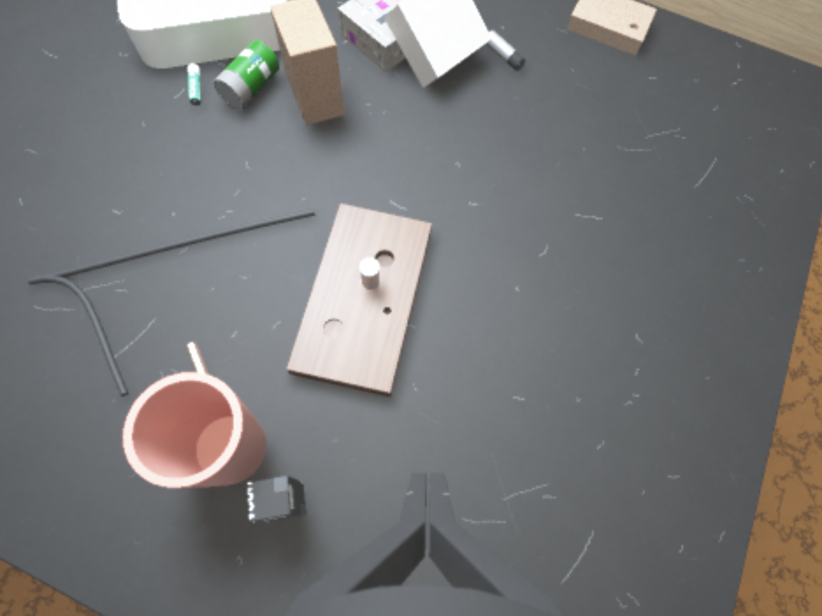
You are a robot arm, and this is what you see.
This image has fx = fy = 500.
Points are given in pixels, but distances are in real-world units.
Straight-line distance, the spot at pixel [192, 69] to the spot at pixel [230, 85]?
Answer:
2.6 in
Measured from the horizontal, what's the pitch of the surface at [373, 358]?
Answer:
0 degrees
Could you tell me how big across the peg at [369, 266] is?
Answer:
0.6 in
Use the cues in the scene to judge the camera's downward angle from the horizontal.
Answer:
66 degrees
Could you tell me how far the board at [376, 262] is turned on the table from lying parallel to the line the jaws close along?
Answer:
79 degrees
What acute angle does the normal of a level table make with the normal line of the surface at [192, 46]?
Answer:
90 degrees
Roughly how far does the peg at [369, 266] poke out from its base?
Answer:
1.1 in
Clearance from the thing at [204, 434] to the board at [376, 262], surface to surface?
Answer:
1.7 in
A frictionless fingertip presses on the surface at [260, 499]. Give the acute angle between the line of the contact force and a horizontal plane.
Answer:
90 degrees
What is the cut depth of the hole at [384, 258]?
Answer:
0.4 in
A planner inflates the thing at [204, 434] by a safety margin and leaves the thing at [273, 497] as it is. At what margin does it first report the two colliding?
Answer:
0.5 in
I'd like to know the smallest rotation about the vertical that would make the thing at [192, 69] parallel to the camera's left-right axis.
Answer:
80 degrees
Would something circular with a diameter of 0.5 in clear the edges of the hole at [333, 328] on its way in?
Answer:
yep
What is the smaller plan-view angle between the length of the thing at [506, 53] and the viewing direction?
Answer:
44 degrees
